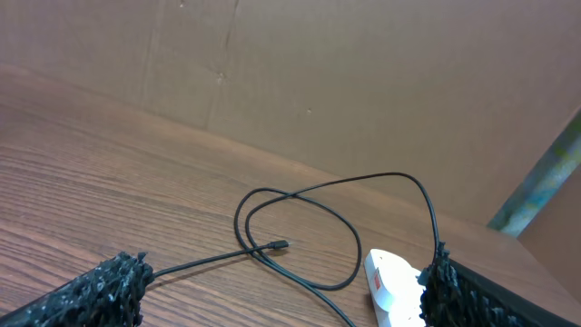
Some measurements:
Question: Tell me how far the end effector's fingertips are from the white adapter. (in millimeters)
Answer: 262 mm, roughly.

